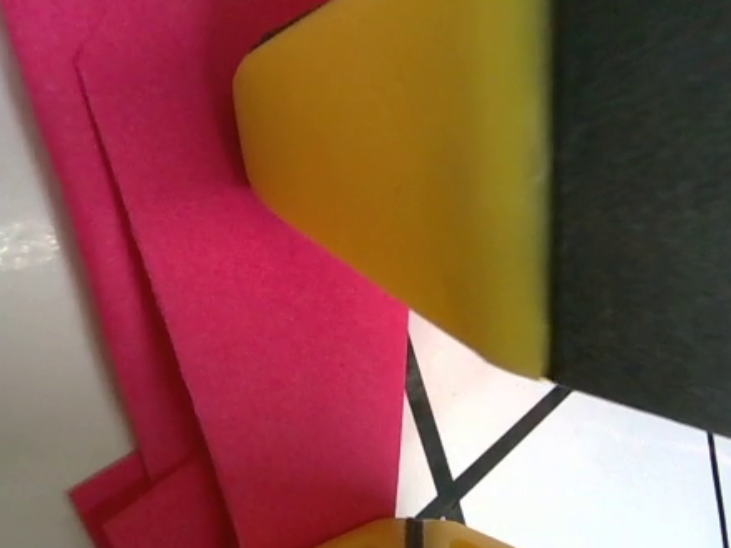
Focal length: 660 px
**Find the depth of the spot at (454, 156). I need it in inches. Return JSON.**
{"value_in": 2}

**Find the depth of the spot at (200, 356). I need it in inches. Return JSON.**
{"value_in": 3}

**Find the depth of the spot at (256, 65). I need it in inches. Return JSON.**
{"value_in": 3}

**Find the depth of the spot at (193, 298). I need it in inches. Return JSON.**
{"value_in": 3}

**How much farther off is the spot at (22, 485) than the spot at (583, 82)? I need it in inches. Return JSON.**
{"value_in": 1}

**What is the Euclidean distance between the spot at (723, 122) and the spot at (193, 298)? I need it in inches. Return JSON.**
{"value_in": 2}

